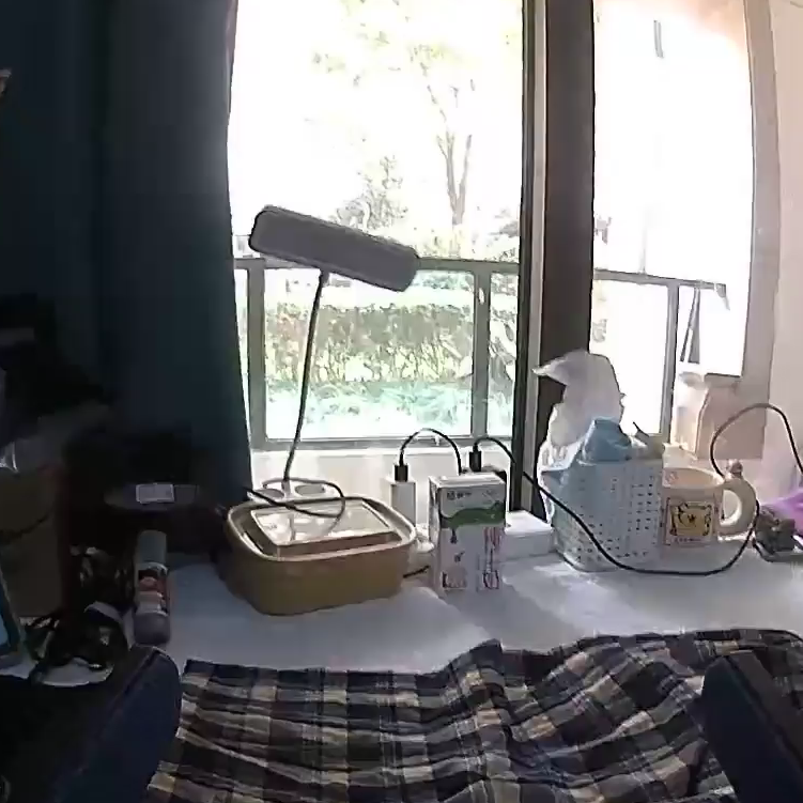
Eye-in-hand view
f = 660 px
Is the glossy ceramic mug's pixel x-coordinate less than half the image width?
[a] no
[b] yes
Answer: a
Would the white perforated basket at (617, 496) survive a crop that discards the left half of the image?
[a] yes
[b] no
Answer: a
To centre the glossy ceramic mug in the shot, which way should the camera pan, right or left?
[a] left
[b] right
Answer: b
